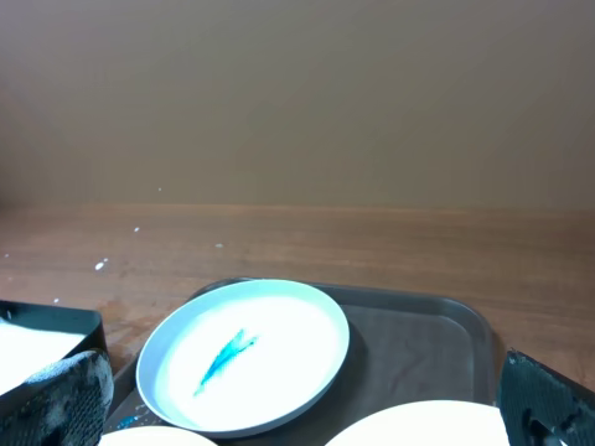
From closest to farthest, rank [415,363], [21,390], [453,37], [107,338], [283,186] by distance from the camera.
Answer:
[21,390]
[415,363]
[107,338]
[453,37]
[283,186]

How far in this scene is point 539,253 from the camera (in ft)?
1.484

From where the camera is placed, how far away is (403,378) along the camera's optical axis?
0.318 m

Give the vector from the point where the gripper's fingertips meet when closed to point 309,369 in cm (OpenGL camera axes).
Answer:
(0.8, -8.9, -24.3)

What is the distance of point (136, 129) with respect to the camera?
2.343 feet

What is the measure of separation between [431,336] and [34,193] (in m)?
0.887

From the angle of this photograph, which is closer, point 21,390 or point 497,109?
point 21,390

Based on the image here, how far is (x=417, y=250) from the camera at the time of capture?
494 mm

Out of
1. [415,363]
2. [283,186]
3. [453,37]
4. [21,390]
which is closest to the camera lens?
[21,390]

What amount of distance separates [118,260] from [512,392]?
1.892 ft

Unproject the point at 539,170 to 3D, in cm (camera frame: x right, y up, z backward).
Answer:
(32.4, 7.0, -52.7)

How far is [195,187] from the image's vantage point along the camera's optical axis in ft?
2.401

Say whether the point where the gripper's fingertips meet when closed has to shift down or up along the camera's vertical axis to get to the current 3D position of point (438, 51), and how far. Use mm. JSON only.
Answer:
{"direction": "up", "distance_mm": 251}

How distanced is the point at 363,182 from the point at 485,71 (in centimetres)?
22.2

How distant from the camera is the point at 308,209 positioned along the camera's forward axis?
2.132 feet

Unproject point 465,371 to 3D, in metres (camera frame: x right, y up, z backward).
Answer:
(0.134, -0.118, -0.316)

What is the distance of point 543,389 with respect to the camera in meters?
0.077

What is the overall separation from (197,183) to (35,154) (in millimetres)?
378

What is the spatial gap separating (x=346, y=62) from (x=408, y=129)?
0.412 feet

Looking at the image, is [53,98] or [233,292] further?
[53,98]

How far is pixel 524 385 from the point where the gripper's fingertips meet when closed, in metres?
0.048

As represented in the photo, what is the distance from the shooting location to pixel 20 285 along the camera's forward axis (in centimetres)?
55.1

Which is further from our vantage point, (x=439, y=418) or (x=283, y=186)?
(x=283, y=186)

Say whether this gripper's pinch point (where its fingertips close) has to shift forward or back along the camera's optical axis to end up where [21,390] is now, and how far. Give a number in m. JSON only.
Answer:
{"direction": "back", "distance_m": 0.024}

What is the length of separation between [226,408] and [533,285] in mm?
320

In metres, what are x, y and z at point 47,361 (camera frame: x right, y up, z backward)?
(-0.231, -0.128, -0.374)

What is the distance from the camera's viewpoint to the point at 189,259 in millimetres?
553
